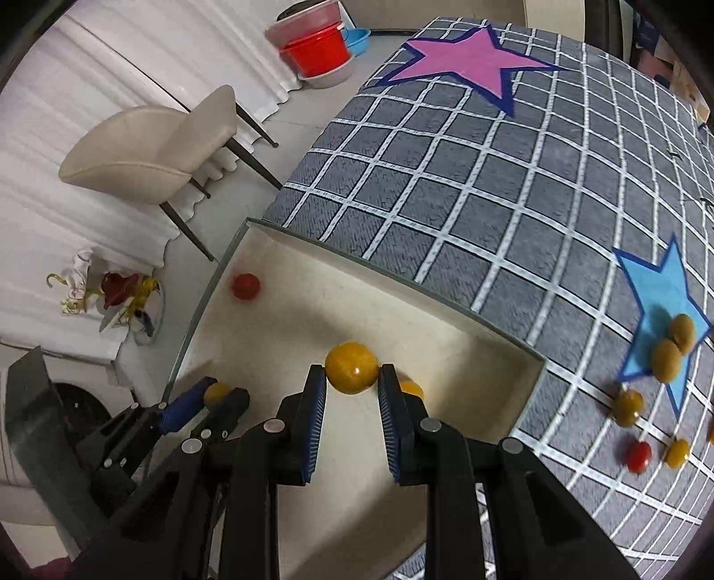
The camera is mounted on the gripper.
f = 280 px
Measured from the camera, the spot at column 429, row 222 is 0.170 meters away.
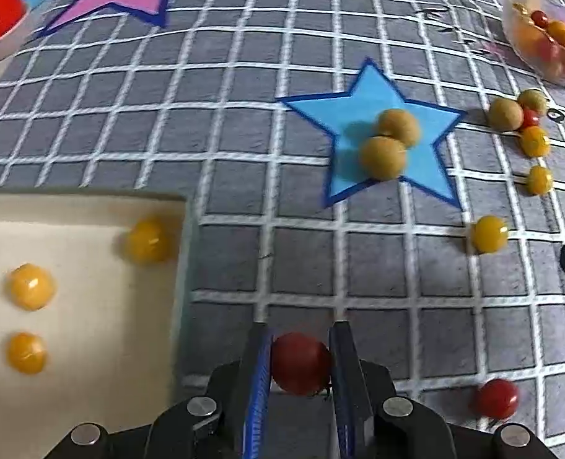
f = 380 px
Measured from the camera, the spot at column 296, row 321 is 0.183 meters away.
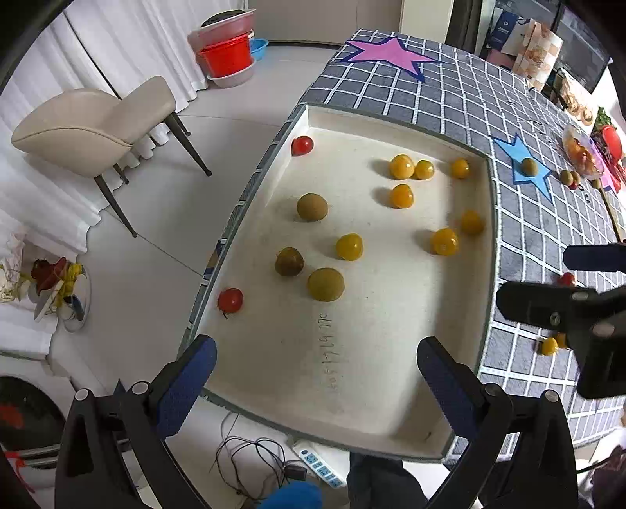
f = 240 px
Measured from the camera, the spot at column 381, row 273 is 0.191 meters away.
